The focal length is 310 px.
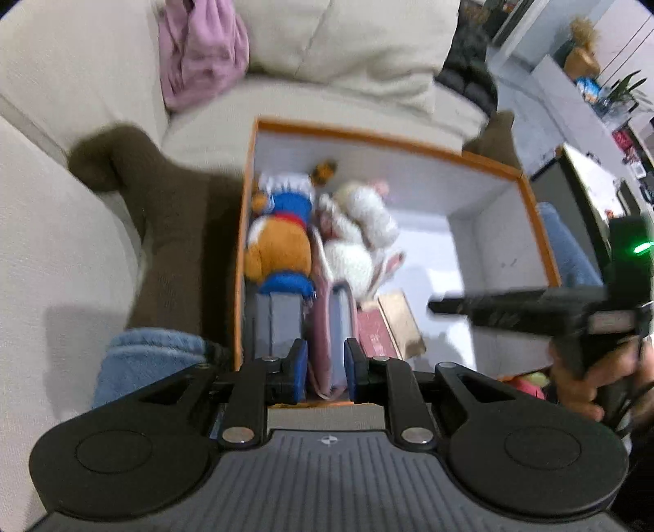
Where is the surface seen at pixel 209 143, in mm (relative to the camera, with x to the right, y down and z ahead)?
(-155, -169, 351)

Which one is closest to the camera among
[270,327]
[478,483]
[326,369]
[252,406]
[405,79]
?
[478,483]

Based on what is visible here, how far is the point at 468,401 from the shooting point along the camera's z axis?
0.069 meters

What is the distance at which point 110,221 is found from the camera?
261mm

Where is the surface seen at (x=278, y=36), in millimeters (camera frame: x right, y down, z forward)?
(-74, -348, 347)

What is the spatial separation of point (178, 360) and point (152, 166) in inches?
7.51

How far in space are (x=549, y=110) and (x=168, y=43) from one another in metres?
2.882

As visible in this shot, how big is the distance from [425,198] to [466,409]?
1.036 ft

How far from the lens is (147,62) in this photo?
27.5 cm

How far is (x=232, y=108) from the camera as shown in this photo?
373 millimetres

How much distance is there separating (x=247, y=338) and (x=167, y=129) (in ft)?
1.135

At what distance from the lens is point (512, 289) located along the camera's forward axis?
0.313 metres

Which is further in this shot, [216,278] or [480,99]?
[480,99]

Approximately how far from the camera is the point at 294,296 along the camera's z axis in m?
0.217

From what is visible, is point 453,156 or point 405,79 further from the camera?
point 405,79

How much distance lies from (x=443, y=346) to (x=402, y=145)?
0.710 feet

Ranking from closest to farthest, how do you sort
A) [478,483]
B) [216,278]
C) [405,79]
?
1. [478,483]
2. [216,278]
3. [405,79]

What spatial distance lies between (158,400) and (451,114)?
0.617 metres

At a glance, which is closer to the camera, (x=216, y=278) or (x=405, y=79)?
(x=216, y=278)

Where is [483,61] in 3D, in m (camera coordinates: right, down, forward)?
(0.370, -0.508, 0.533)

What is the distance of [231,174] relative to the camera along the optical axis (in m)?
0.316

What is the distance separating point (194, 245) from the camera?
0.253m

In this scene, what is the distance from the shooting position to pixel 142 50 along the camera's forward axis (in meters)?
0.256
